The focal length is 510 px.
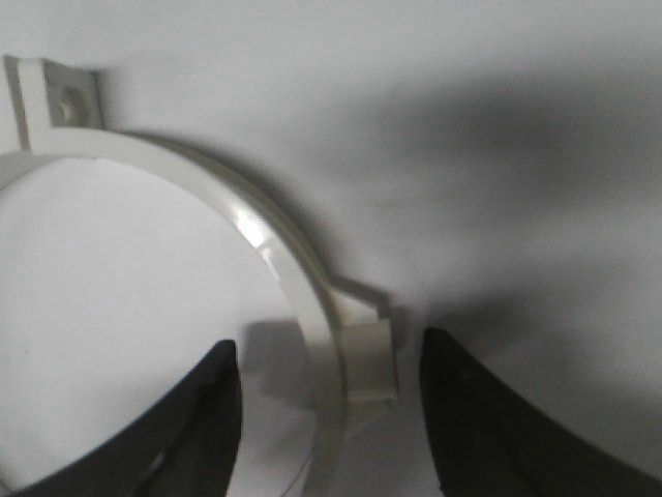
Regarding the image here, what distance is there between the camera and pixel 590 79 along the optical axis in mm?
114

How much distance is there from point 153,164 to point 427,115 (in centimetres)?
6.2

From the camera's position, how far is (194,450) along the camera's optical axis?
0.262 ft

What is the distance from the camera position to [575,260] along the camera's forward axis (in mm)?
118

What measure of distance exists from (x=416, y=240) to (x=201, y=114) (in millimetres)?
60

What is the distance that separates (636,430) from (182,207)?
12.1 centimetres

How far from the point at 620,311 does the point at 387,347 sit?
56 millimetres

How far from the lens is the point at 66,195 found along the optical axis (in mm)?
129

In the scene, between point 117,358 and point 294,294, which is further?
point 117,358

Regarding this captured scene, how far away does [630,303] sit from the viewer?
118 millimetres

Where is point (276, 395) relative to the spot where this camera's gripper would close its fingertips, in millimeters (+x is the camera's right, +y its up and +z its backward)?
(-16, -8, -13)

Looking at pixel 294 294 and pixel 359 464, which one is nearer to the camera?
pixel 294 294

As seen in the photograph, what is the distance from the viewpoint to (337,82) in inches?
4.69

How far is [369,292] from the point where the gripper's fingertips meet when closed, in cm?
2.1

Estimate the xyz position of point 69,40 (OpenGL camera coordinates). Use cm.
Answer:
(-6.2, 4.7, -12.5)

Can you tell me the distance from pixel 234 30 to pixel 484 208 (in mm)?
72

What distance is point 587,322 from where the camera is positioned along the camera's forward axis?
0.12 metres

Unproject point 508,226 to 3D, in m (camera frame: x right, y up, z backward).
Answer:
(0.042, 0.002, -0.119)

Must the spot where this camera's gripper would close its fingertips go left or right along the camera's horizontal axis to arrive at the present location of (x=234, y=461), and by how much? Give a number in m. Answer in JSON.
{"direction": "left", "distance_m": 0.022}

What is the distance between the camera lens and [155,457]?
7.0 cm

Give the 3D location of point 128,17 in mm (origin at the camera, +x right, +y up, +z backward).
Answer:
(-47, 52, -122)

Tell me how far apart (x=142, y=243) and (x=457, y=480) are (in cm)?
8.9

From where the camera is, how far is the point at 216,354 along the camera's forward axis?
10.4 cm

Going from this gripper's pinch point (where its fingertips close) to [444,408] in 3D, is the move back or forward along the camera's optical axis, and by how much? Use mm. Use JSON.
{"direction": "back", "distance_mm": 18}
